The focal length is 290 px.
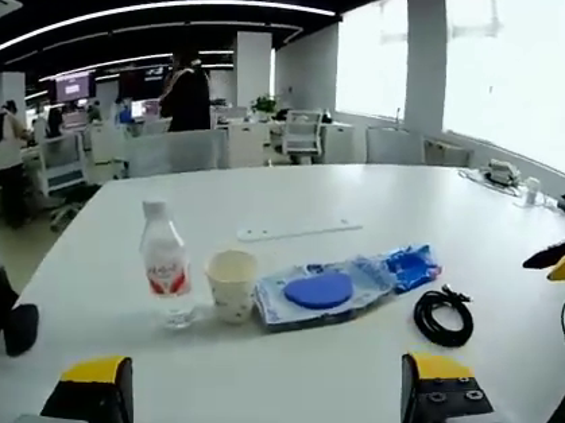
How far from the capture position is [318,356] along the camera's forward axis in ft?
1.023

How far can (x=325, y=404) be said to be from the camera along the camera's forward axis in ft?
0.810

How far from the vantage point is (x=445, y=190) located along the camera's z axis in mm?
1031

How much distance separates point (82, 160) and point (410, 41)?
153.35 inches

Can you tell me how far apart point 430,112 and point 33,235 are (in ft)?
14.597

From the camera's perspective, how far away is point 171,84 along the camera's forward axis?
171.4 cm

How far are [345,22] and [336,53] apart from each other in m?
0.618

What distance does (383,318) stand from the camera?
375 millimetres

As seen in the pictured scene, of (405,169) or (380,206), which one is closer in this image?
(380,206)

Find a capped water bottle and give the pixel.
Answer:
[162, 267]

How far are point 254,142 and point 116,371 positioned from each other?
3.360 metres

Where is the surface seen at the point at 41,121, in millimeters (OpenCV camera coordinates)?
(-2668, -1087, 2214)

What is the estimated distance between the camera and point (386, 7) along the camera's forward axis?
3.009 metres

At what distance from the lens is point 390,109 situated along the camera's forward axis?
337.9 cm

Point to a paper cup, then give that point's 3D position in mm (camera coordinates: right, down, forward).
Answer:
(231, 286), at (-61, 89, 327)

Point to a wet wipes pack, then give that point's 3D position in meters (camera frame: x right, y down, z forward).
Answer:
[320, 291], at (0.058, 0.120, 0.415)

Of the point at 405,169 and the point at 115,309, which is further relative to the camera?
the point at 405,169

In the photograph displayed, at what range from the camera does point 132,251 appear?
0.521m

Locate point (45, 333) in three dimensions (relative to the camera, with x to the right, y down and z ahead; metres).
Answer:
(-0.351, 0.174, 0.282)

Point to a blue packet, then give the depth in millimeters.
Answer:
(411,267), 483 millimeters

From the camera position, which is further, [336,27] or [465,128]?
[336,27]
